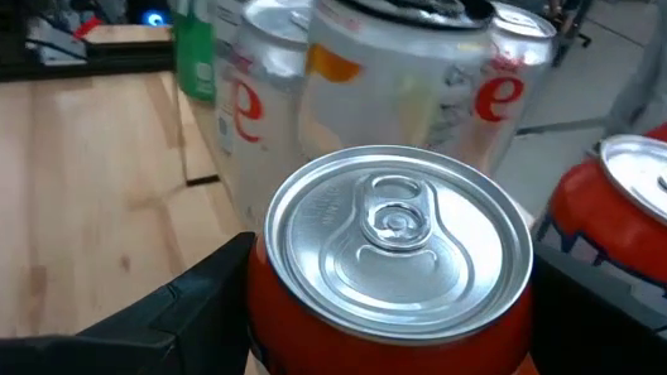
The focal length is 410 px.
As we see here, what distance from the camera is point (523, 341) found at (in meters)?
0.078

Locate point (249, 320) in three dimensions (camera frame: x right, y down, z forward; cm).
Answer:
(-1.8, 2.8, 8.8)

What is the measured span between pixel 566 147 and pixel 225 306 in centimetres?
259.4

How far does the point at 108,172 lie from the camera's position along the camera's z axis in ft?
1.613

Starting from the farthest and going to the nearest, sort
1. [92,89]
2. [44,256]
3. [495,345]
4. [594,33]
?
[594,33] → [92,89] → [44,256] → [495,345]

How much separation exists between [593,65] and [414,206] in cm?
401.2

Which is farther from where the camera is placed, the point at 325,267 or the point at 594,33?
the point at 594,33

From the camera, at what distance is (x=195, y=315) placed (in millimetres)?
68

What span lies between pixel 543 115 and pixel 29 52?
2582 millimetres

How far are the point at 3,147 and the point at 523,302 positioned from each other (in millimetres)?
604

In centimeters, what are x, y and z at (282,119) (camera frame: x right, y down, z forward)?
(-2.2, -3.0, 18.0)

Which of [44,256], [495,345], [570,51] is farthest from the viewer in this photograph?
[570,51]

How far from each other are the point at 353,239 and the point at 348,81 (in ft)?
0.170

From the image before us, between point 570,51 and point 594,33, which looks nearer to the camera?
point 570,51

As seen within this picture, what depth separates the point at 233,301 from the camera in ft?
0.271

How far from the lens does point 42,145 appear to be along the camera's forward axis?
1.680ft

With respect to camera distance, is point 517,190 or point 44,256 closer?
point 44,256

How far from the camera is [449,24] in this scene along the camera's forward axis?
107 mm

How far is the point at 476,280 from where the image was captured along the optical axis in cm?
7.3

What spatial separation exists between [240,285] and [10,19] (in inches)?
25.28

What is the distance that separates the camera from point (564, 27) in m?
3.058

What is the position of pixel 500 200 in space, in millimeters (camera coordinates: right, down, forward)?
(36, 3, 87)

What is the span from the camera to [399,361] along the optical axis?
66mm
